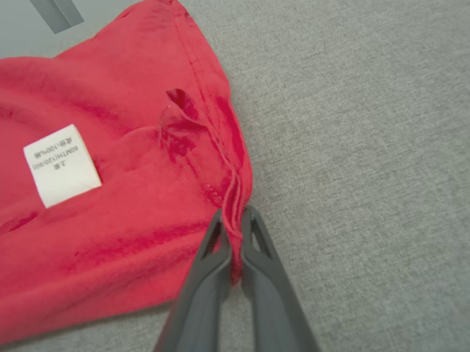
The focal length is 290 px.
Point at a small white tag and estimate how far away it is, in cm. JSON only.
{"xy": [58, 157], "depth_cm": 12.9}
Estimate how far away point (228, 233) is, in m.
0.093
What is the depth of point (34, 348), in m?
0.117
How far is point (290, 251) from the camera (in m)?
0.110
